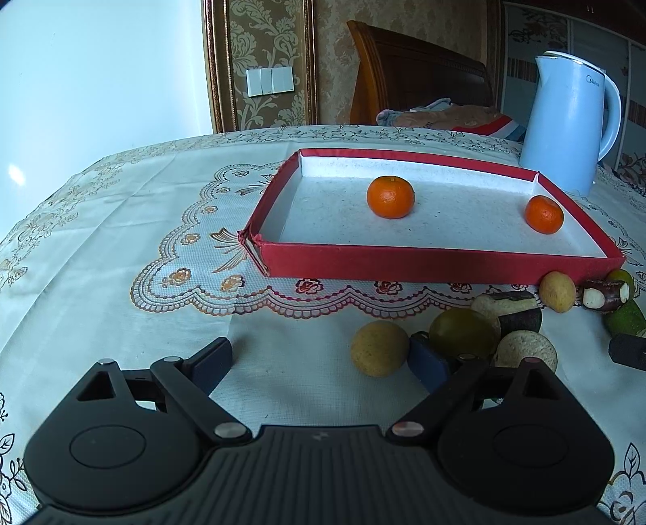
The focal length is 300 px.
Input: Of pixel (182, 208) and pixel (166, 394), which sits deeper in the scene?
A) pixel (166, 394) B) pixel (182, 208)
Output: B
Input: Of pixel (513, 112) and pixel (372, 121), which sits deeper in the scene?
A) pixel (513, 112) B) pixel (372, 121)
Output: A
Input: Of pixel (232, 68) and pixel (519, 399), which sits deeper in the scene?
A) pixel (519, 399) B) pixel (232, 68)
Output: B
